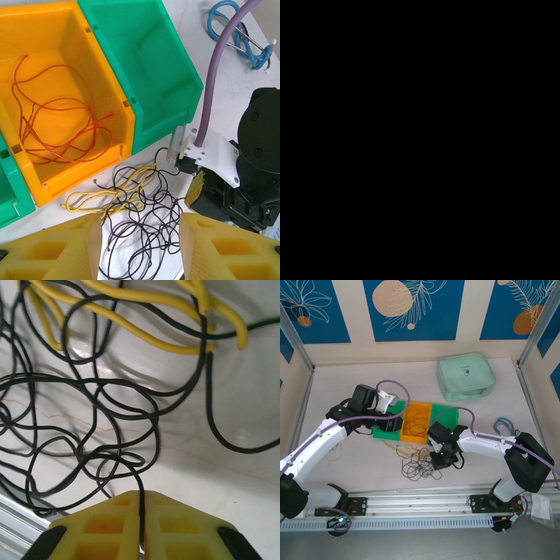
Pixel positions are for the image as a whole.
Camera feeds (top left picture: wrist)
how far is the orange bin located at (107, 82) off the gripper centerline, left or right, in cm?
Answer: left by 3.4 centimeters
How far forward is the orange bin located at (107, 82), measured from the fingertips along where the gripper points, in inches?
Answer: about 7.0 inches
